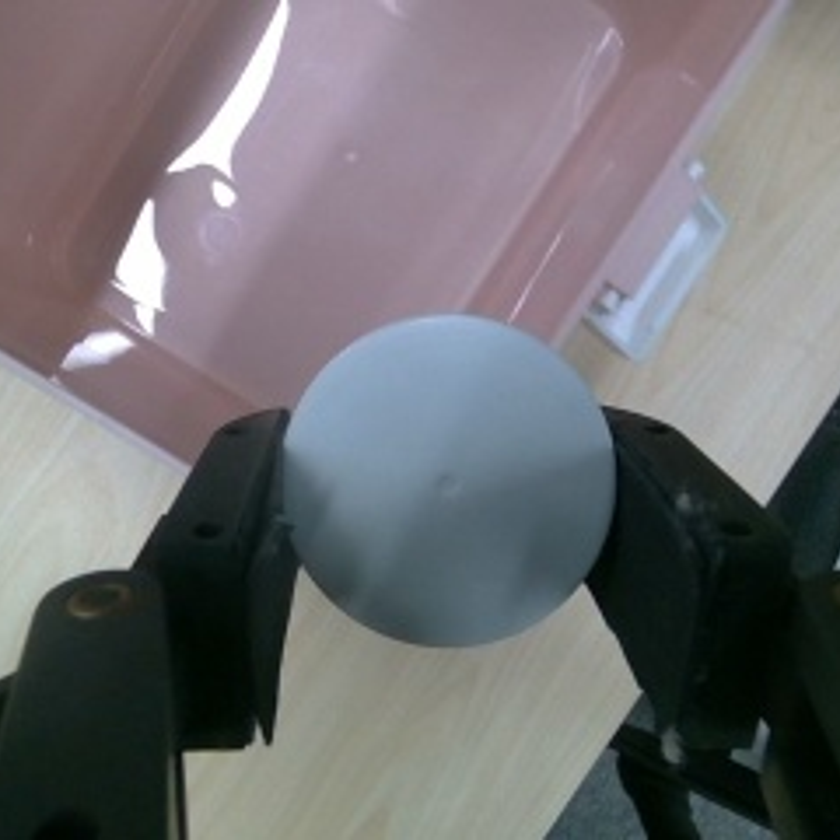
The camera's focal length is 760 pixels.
lens-to-grey cap distance (centimeters) = 8.9
the grey cap est. width (centimeters) = 3.9
